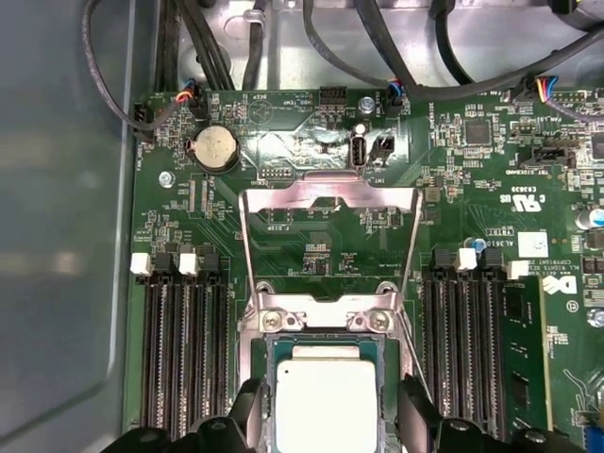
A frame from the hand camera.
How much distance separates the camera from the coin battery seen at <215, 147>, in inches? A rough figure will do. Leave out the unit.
7

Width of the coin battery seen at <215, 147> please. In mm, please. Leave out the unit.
24

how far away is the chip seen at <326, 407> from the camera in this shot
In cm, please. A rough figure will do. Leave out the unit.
16

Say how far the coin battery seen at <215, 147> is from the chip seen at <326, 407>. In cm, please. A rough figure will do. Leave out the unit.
12

